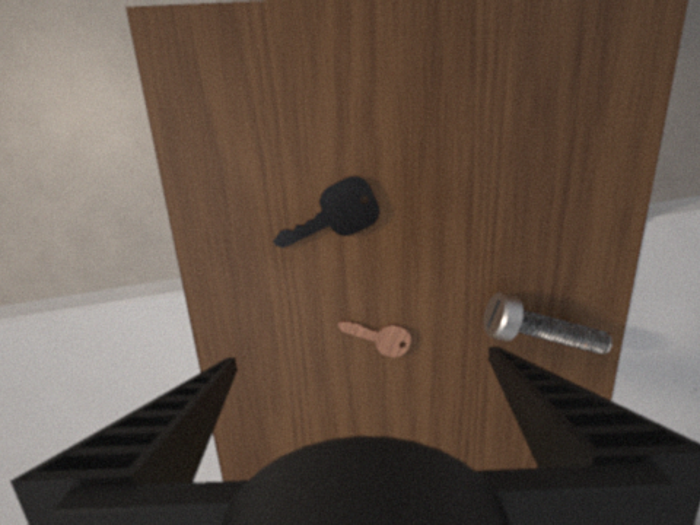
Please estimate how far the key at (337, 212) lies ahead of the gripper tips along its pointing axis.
0.053 m.
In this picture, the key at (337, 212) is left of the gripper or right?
Left.
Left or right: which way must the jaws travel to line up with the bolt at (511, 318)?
Right.
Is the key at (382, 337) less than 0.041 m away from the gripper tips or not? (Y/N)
N.
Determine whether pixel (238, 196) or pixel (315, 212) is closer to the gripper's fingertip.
Pixel (315, 212).
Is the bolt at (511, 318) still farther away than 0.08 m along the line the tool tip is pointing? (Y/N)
N.
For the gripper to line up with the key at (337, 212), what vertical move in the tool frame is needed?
Up: 0.046 m.
